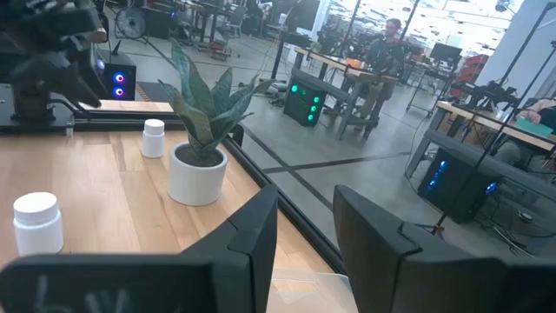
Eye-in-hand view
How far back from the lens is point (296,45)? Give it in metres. 4.04
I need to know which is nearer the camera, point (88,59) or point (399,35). point (88,59)
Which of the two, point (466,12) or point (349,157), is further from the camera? point (466,12)
